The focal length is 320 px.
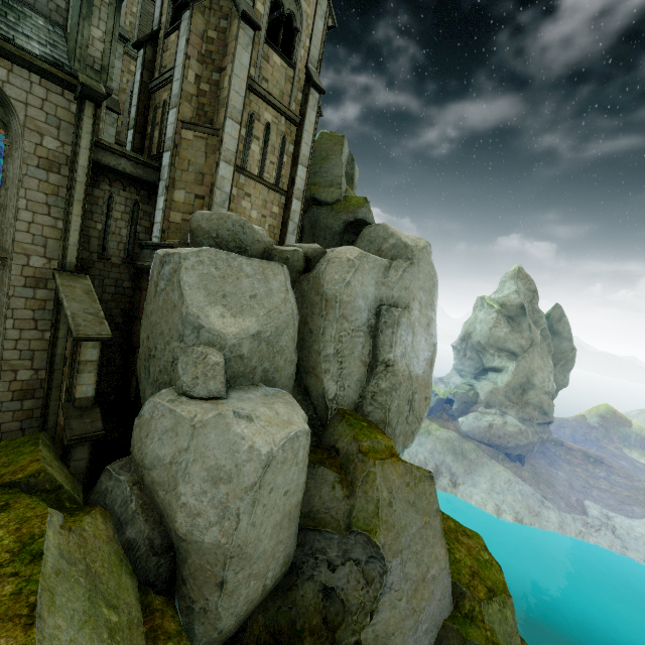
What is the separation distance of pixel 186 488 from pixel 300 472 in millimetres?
3085

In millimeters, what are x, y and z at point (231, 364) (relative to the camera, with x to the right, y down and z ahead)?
(-2744, 1258, 9703)

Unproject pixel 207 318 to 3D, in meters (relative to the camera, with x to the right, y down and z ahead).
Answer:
(-3.44, -0.11, 9.62)

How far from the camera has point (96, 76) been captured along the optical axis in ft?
36.4

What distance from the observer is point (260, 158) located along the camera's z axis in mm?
14656

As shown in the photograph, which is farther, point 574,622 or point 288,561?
point 574,622

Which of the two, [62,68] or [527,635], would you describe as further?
[527,635]

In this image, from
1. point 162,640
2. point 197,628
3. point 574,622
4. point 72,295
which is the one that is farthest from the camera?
point 574,622

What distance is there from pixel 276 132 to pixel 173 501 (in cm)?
1519

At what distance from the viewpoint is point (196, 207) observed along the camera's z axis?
1298 cm

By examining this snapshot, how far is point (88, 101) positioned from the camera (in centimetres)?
1084

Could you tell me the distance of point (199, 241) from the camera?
466 inches

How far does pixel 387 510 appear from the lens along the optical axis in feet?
33.4

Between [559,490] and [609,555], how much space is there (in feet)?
24.2

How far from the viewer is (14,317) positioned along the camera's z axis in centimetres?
1074

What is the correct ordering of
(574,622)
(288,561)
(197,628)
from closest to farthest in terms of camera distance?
(197,628), (288,561), (574,622)

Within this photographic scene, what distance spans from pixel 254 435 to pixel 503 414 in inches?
1962

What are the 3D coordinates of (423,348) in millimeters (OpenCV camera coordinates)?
(5054, 1282, 16094)

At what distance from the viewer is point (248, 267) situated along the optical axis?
1113cm

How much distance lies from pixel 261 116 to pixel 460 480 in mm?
45808

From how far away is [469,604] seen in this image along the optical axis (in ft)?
36.5

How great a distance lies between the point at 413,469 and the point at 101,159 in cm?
1589

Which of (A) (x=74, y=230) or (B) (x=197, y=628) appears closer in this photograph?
(B) (x=197, y=628)
